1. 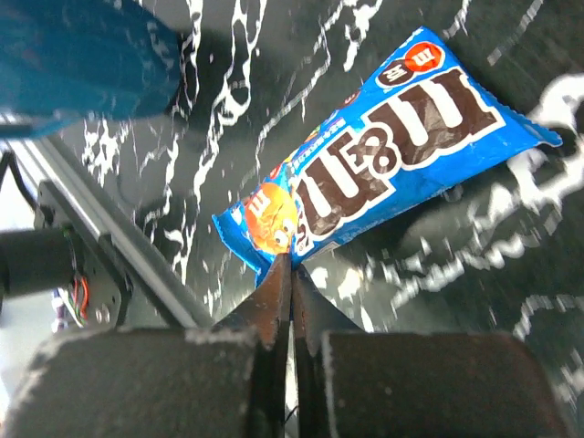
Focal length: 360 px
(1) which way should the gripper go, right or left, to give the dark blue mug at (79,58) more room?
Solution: Right.
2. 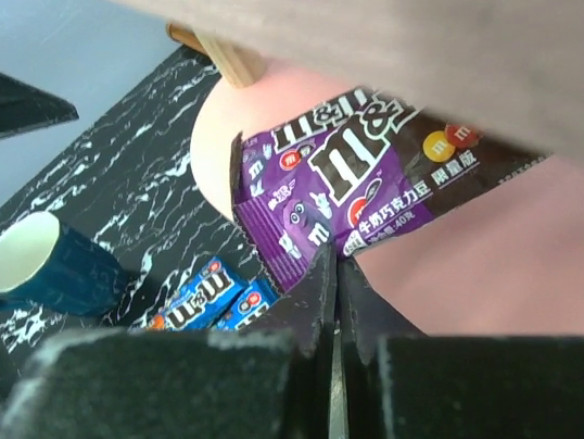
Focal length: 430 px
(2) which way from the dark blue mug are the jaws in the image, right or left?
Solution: Right.
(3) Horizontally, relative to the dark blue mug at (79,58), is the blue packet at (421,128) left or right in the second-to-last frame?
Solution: Right.
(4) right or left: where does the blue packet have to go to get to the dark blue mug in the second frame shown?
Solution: Left.
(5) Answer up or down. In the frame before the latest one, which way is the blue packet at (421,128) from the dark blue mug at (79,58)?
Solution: Down.
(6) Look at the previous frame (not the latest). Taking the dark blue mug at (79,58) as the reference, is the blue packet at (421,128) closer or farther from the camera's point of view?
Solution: Closer.
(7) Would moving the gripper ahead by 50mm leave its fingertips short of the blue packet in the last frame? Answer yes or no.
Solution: Yes.
